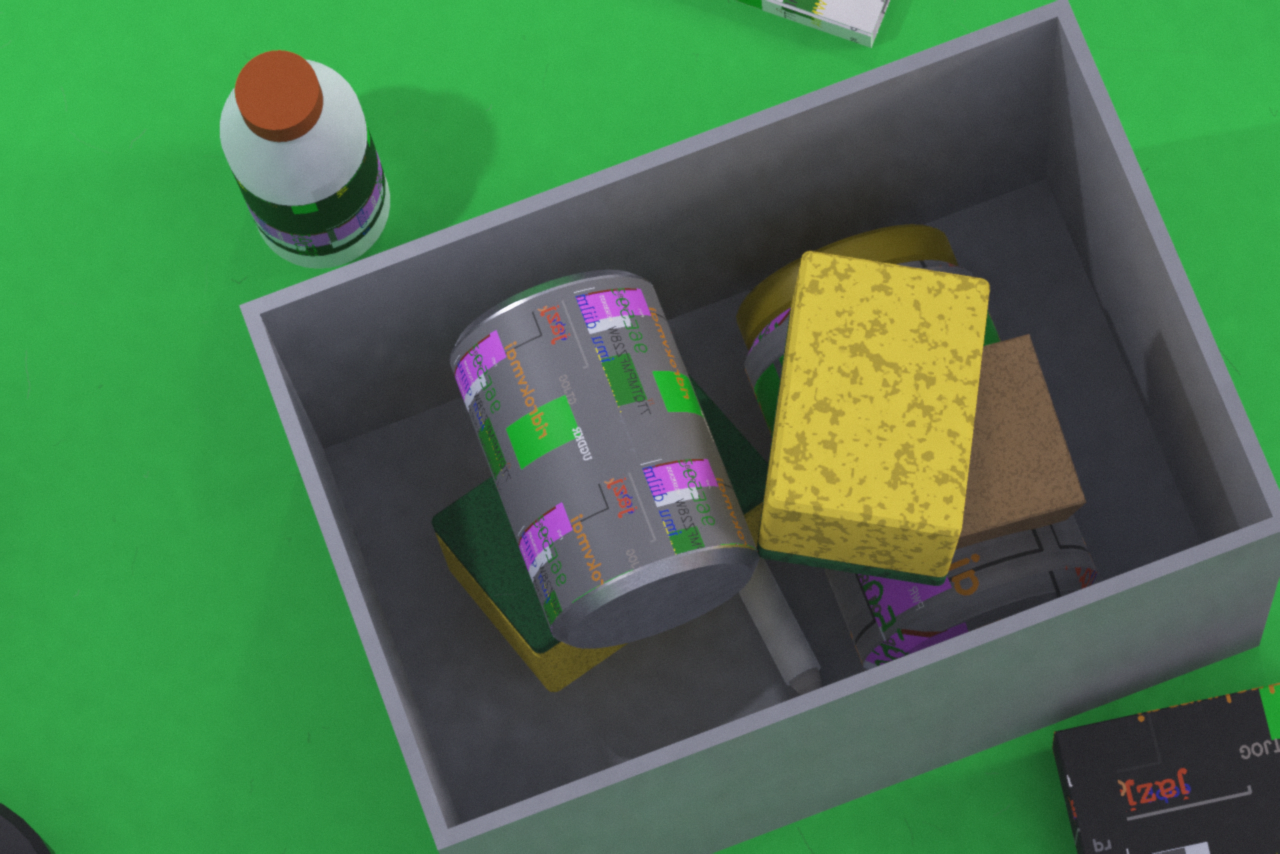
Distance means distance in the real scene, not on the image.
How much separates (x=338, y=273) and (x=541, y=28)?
235 mm

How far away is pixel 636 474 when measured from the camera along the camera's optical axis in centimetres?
148.9

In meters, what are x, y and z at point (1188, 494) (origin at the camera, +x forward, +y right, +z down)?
(1.645, 0.199, 0.024)

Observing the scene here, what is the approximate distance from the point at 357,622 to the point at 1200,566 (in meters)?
0.279

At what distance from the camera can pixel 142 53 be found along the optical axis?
5.713ft

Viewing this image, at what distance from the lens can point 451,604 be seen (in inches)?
65.74

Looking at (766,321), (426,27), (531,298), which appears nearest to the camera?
(531,298)

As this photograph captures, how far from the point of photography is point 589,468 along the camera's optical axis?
1.491 meters

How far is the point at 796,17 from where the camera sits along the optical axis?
5.654ft

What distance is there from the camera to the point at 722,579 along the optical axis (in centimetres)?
151.0

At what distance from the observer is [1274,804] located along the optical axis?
1604 millimetres

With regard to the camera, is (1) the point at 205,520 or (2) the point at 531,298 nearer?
(2) the point at 531,298

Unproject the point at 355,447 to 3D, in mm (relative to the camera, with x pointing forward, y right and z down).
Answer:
(1689, -106, 8)

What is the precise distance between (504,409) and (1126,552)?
274 millimetres

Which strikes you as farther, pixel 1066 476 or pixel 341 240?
pixel 341 240

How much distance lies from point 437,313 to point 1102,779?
0.288 metres

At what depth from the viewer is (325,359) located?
159.7 cm
